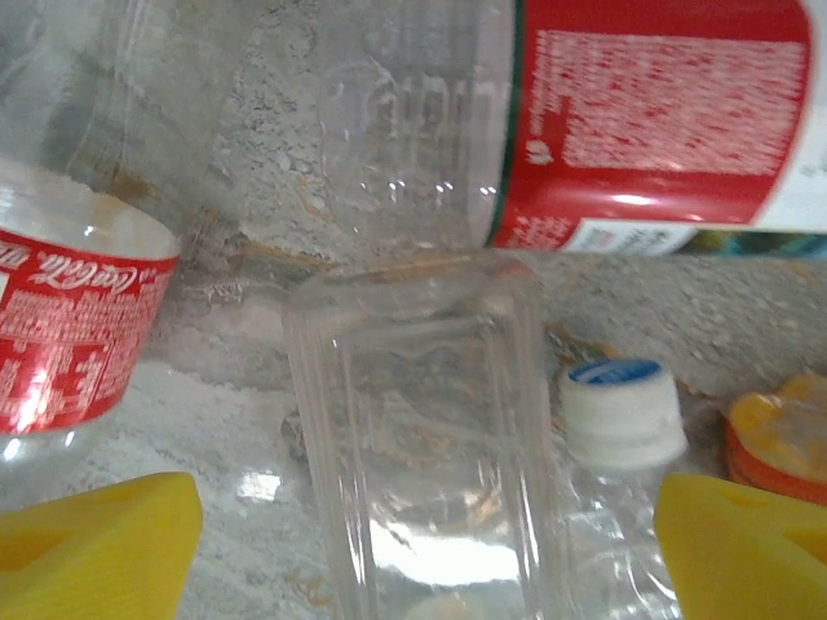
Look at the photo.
If this photo were rotated 90 degrees counterclockwise, would the Coca-Cola bottle near (65, 323) be above or below the white blue-topped cap near (620, 407)?
Answer: below
For someone standing opposite the camera and facing it, is the white blue-topped cap near (620, 407) to their left or right of the Coca-Cola bottle near (65, 323)?
Answer: left
